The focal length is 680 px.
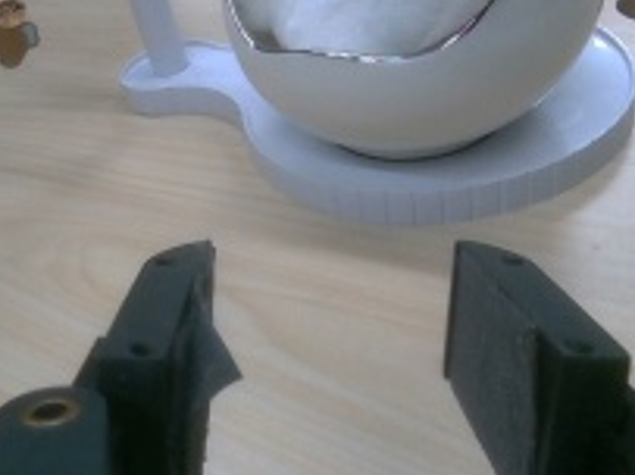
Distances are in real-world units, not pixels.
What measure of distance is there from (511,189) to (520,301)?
17.1 cm

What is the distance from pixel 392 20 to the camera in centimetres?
20.5

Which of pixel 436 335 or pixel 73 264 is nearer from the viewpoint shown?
pixel 436 335

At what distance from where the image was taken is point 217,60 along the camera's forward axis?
0.364 metres

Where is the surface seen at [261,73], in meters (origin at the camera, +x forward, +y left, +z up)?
(0.239, 0.020, 0.058)

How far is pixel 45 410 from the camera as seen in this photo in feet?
0.219

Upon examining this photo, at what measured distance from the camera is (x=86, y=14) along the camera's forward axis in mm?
499

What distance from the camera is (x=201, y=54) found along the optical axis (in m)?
0.374

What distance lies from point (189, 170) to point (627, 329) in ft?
0.632

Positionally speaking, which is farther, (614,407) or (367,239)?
(367,239)

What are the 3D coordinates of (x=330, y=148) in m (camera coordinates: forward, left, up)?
(0.278, -0.005, 0.036)

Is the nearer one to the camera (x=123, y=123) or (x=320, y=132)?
(x=320, y=132)

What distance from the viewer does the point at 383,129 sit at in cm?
23.1

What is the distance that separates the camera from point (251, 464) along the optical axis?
0.615 ft

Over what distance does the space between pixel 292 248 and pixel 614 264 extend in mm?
109

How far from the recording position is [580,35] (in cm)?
22.6

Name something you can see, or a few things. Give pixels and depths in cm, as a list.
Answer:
- white bowl [423, 64]: 20.7 cm

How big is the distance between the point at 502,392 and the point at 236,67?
29.5 centimetres
